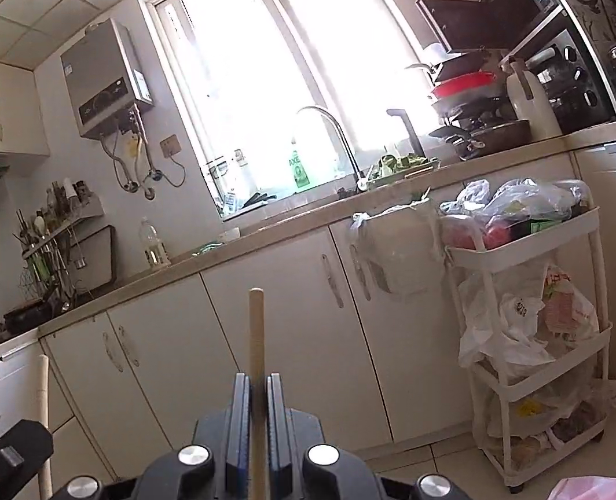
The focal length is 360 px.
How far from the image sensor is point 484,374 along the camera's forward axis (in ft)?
2.335

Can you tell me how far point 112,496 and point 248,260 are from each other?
884mm

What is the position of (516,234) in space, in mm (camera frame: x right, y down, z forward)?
(406, -43, 609)

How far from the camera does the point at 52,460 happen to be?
84.5cm

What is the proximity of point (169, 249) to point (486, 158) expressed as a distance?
4.238 feet

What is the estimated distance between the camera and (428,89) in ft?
4.361

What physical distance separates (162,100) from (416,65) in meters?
1.112

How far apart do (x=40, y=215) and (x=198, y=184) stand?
2.836 feet

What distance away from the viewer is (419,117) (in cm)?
136.1

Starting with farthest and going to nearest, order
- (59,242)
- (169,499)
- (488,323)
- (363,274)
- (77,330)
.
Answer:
(59,242)
(77,330)
(363,274)
(488,323)
(169,499)

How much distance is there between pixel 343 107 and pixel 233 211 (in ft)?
2.172

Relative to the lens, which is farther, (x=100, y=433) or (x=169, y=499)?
(x=100, y=433)

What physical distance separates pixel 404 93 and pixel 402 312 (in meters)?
0.965

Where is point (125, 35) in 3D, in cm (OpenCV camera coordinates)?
(-83.8, -111.3, 136.8)

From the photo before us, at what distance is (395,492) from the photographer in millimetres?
65

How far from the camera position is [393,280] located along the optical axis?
777 millimetres

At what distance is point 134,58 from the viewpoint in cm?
139.7

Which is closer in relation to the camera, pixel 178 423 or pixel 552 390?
pixel 552 390

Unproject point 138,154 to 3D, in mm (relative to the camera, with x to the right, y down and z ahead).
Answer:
(-756, -463, 1461)

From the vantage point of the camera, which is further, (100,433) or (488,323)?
(100,433)

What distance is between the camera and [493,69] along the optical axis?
102.1 centimetres

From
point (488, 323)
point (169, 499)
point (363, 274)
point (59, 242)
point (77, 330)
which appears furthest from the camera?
point (59, 242)

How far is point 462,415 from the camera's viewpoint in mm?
910
